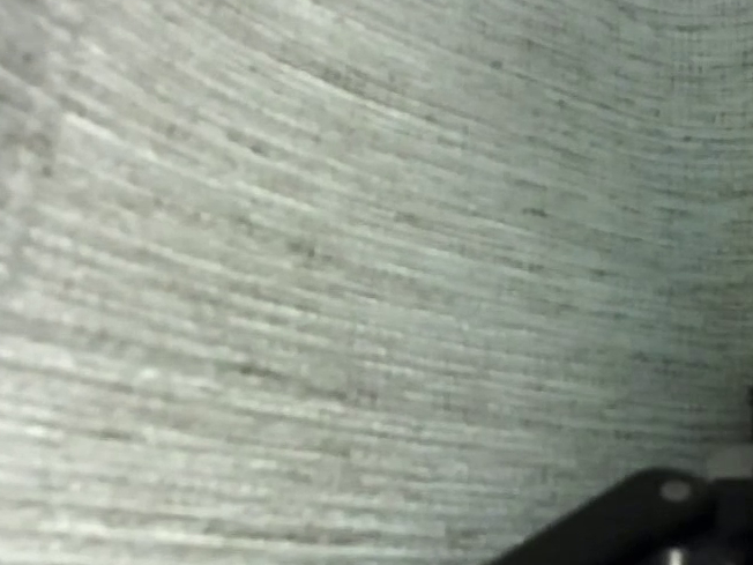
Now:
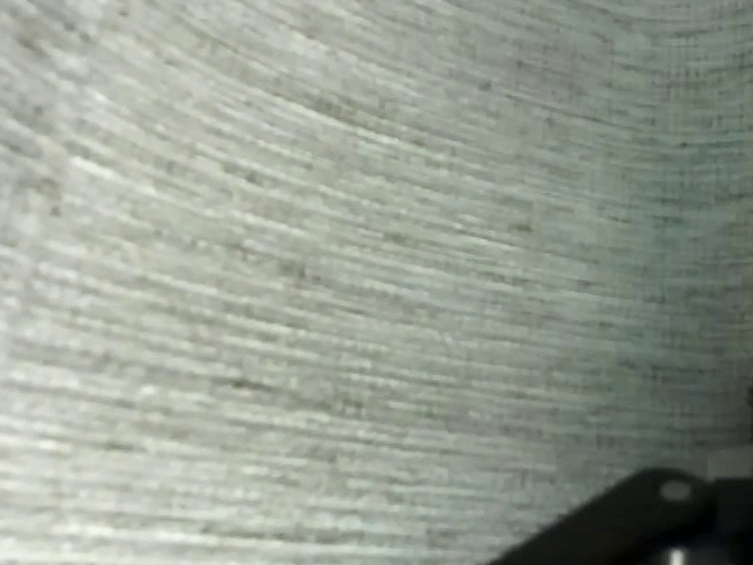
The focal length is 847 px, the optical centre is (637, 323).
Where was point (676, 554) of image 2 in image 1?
on the gripper
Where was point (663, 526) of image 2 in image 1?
on the gripper
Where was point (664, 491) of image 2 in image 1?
on the gripper
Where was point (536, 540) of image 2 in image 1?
on the gripper
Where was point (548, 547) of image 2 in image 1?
on the gripper
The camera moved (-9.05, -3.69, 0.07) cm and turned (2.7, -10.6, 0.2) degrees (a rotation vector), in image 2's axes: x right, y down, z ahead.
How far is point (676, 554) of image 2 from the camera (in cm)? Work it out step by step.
Same point in image 1: it moves with the camera, so can't triangulate
Depth by eye ≈ 11.4 cm
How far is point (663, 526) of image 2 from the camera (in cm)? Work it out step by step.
Same point in image 1: it moves with the camera, so can't triangulate
Depth by eye ≈ 11.2 cm
